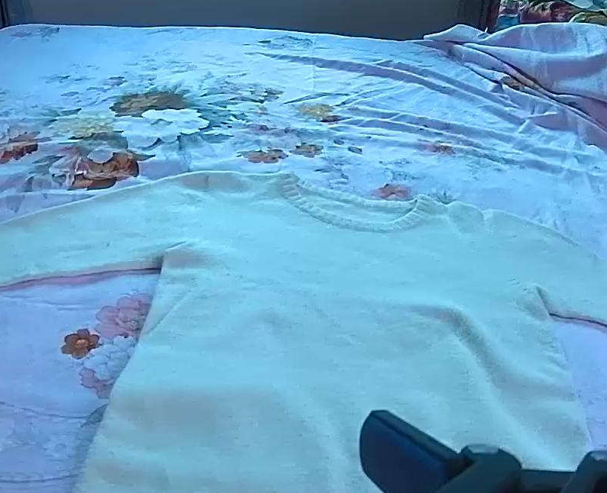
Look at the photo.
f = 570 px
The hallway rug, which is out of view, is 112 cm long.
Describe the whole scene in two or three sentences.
A pale cream knit sweater is spread out on a bed with its sleeves out to the sides. The bed is covered with a light sheet printed with flowers, which is bunched up at the top right. A dark gripper part reaches in at the lower right.
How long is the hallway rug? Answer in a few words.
112 cm
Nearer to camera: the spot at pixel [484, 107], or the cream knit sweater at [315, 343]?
the cream knit sweater at [315, 343]
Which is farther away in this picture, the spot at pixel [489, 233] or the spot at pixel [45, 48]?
the spot at pixel [45, 48]
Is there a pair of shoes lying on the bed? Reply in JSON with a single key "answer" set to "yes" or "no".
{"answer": "no"}
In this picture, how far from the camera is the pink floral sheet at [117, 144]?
71.9 cm
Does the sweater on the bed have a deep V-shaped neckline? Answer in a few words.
No, it has a round neckline.
